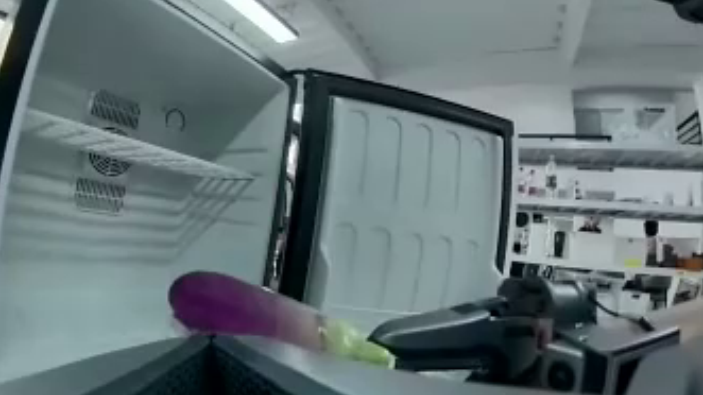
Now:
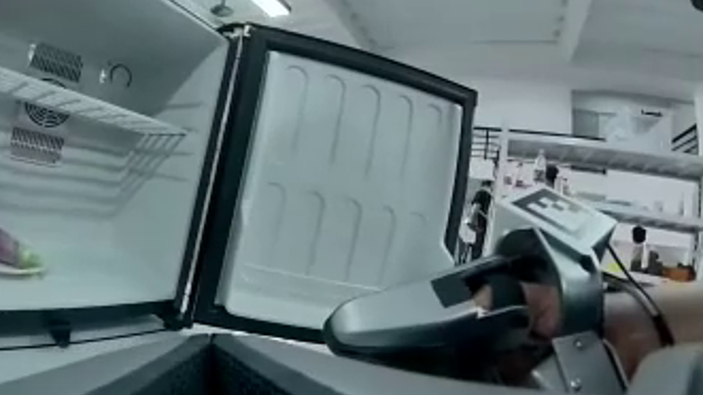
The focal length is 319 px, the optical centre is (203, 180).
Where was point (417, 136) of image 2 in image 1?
[466, 169]
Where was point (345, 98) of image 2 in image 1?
[402, 138]
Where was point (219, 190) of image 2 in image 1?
[295, 234]
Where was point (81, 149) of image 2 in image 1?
[141, 196]
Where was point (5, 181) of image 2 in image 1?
[70, 233]
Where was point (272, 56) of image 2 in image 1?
[335, 101]
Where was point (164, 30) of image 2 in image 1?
[229, 78]
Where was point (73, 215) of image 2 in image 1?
[136, 262]
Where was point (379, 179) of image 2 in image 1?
[436, 212]
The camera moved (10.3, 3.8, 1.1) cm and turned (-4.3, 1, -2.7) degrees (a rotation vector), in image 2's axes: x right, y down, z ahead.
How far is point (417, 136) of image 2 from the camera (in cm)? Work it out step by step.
Match in image 1: (466, 169)
Lens distortion: too large to triangulate
Depth ≈ 46.1 cm
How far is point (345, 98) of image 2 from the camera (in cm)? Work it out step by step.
Match in image 1: (402, 138)
Lens distortion: too large to triangulate
Depth ≈ 46.7 cm
